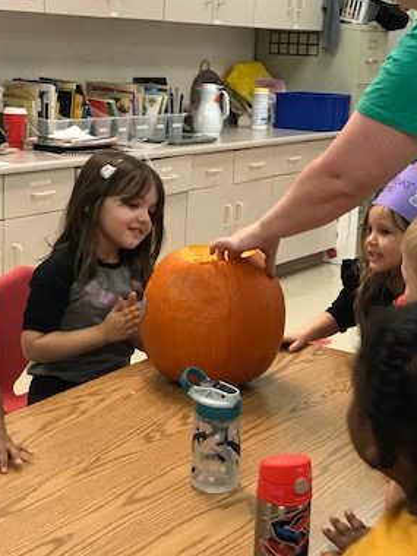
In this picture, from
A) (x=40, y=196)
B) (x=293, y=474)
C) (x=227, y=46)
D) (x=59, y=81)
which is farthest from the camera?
(x=227, y=46)

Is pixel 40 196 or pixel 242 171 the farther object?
pixel 242 171

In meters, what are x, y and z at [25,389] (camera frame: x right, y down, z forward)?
(-0.69, 0.42, 3.77)

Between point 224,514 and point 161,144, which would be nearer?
point 224,514

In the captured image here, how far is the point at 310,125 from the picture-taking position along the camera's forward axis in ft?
20.0

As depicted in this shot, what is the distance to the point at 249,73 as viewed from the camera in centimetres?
628

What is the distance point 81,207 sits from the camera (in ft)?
7.65

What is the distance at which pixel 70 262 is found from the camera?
2.27 m

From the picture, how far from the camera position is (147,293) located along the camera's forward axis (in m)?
2.03

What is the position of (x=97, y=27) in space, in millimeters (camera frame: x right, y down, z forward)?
(-579, -1306, 5164)

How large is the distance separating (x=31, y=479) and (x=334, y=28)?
5112mm

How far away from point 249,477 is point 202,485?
9cm

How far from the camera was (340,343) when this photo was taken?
14.8 ft

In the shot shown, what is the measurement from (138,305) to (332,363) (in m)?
0.45

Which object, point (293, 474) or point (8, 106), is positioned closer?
point (293, 474)

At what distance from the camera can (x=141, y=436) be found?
1.72 m

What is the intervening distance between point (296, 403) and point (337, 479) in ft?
1.13

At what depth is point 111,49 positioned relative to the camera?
5295 millimetres

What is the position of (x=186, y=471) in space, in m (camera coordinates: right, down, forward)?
(-0.04, 0.31, 1.59)

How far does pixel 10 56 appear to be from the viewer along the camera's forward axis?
471 cm

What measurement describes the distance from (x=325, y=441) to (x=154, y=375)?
44 cm

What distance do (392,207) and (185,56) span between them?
383 centimetres

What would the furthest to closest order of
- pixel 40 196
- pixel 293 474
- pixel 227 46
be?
pixel 227 46 > pixel 40 196 > pixel 293 474
